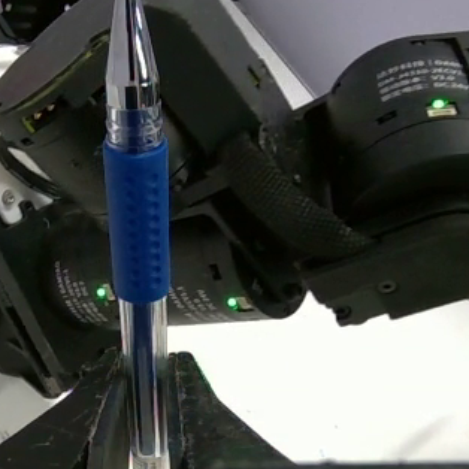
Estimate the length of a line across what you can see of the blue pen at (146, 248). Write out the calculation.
True size ≈ 1.0 cm
Opposite edges: (110, 251), (167, 247)
Size in the image = √((167 - 110)² + (251 - 247)²) = 57 px
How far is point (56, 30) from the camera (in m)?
0.164
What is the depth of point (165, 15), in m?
0.142
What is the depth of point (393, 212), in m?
0.158
